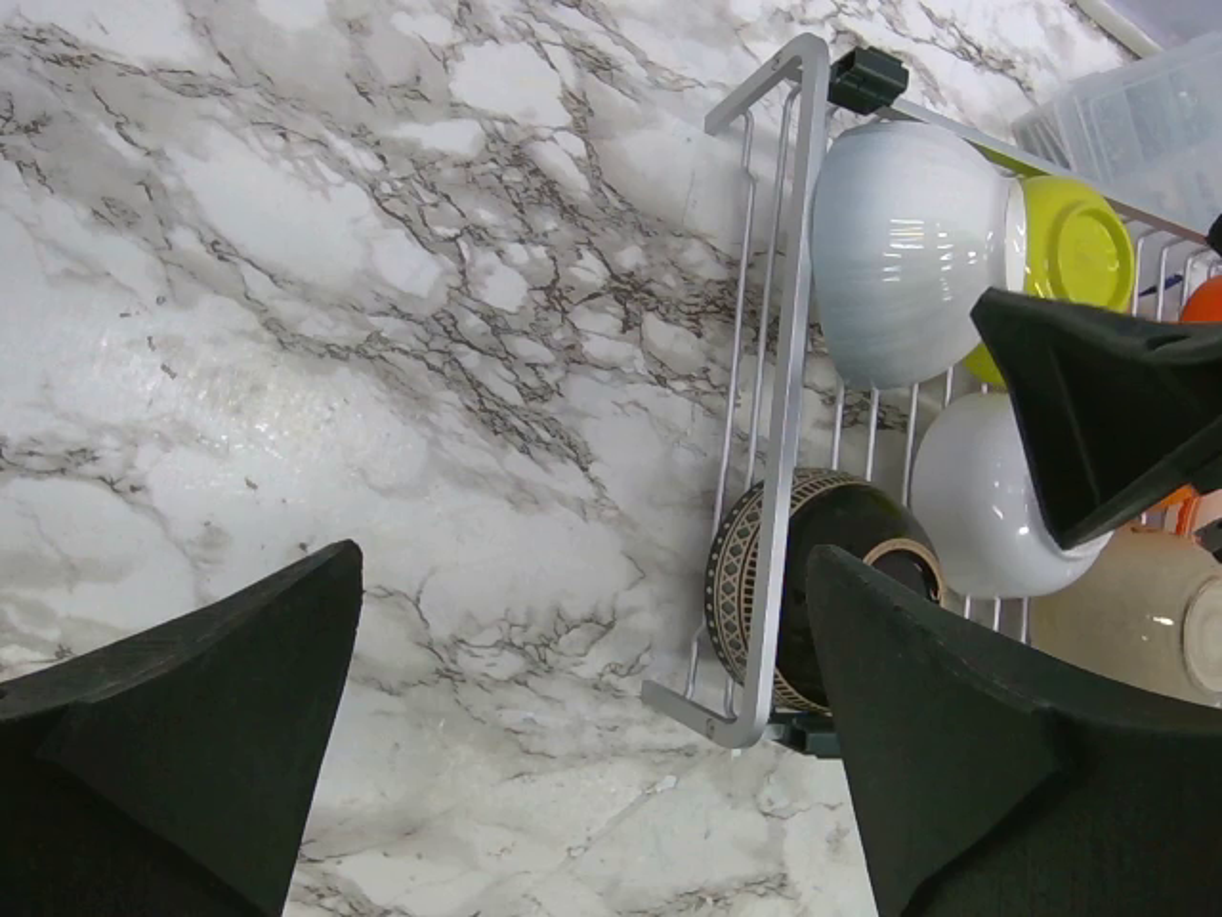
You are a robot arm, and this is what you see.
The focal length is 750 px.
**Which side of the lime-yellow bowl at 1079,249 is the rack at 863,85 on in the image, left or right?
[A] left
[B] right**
[A]

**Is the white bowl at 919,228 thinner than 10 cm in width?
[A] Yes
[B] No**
[A]

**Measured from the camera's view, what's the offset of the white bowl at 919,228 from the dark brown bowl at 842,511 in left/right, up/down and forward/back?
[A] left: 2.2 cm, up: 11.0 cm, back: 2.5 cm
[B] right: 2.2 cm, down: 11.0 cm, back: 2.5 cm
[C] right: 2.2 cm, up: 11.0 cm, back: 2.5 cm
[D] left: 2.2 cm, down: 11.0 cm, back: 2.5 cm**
[C]

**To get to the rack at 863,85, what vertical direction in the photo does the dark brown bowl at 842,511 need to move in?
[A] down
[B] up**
[B]

